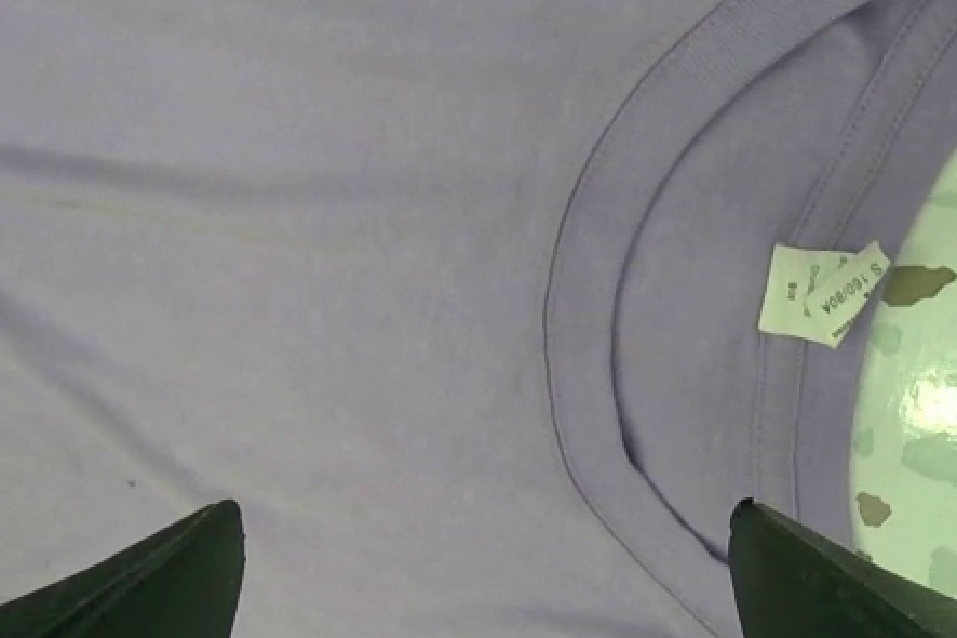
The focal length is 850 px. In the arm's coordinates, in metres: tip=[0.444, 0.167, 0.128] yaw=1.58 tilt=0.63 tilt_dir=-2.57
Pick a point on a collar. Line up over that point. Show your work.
Collar: at (690, 312)
Going straight down, the gripper lands at: (632, 345)
Error right in the picture ≈ 0.016 m
Error up in the picture ≈ 0.012 m
Picture right, in the arm's axes = (cos(yaw), sin(yaw)) = (cos(1.58), sin(1.58)) = (-0.009, 1.000)
Picture up, in the arm's axes = (-sin(yaw), cos(yaw)) = (-1.000, -0.009)
Move = error right × picture right + error up × picture up = 0.016 × (-0.009, 1.000) + 0.012 × (-1.000, -0.009) = (-0.012, 0.016) m
New position = tip + move = (0.444, 0.167) + (-0.012, 0.016) = (0.432, 0.183) m
Length of the move = √((-0.012)² + 0.016²) = 0.02000 m
Lined up before the move (within 0.02 m)? 0.02000 ≥ 0.02, so no
